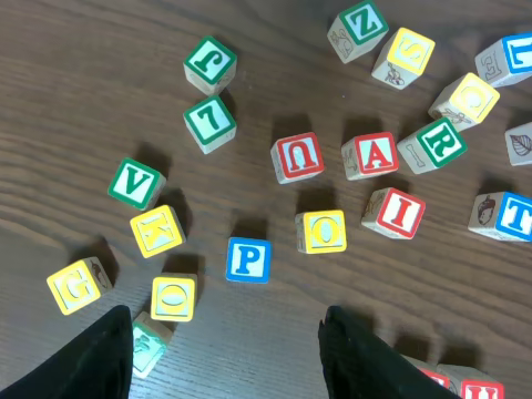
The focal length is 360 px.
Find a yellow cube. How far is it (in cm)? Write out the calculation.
Pixel: (159, 233)
Edge pixels: (137, 239), (177, 222)
Apparent size = √((177 − 137)² + (239 − 222)²) = 43 px
True size ≈ 3.2 cm
Depth = focal length × true size ÷ apparent size = 360 × 3.2 ÷ 43 = 26.8 cm
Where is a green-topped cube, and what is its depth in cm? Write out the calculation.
Pixel: (211, 122)
Edge pixels: (193, 134), (229, 113)
Apparent size = √((229 − 193)² + (134 − 113)²) = 42 px
True size ≈ 3.1 cm
Depth = focal length × true size ÷ apparent size = 360 × 3.1 ÷ 42 = 26.6 cm
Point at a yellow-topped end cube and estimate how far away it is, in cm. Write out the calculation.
Pixel: (173, 286)
Edge pixels: (172, 321), (175, 274)
Apparent size = √((175 − 172)² + (321 − 274)²) = 47 px
True size ≈ 3.2 cm
Depth = focal length × true size ÷ apparent size = 360 × 3.2 ÷ 47 = 24.5 cm
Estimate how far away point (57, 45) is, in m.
0.299
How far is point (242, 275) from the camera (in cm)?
25.6
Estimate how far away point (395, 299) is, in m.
0.285
